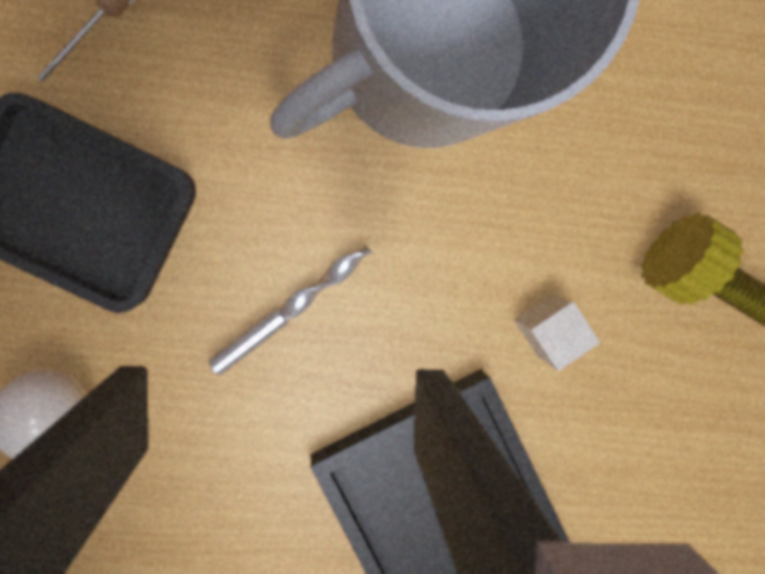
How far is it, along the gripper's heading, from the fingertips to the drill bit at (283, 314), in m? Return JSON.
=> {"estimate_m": 0.107}
